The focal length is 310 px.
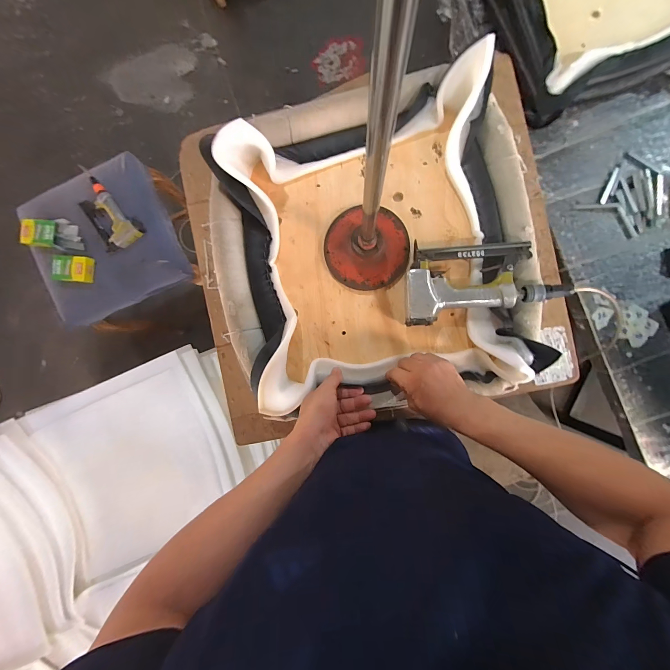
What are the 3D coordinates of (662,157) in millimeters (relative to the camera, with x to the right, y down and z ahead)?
(870, -472, 819)

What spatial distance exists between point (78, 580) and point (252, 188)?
4.004 ft

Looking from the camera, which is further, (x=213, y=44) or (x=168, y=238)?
(x=213, y=44)

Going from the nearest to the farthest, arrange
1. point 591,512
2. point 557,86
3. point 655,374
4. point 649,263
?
point 591,512
point 557,86
point 649,263
point 655,374

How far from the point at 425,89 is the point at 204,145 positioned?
37.1 centimetres

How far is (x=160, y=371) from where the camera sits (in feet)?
3.32

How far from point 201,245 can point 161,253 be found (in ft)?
1.65

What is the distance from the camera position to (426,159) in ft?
1.78

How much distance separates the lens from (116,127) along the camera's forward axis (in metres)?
1.70

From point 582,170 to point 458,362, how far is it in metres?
0.74

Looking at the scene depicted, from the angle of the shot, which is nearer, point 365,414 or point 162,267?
point 365,414

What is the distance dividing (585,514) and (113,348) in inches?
92.38

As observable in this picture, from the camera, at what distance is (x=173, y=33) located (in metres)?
1.84

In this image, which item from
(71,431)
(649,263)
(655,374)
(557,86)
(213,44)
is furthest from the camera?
(213,44)

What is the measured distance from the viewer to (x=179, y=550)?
1.057 ft

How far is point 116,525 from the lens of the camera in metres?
0.99

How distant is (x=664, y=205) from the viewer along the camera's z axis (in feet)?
2.70

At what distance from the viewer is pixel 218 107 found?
67.50 inches

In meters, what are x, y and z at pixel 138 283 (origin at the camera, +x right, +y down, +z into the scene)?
(-0.655, -0.173, 1.029)

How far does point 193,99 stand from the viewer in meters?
1.71

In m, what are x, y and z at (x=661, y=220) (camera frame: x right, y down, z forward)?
(0.861, -0.303, 0.815)

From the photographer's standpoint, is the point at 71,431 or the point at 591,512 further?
the point at 71,431

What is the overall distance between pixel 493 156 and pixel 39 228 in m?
1.26
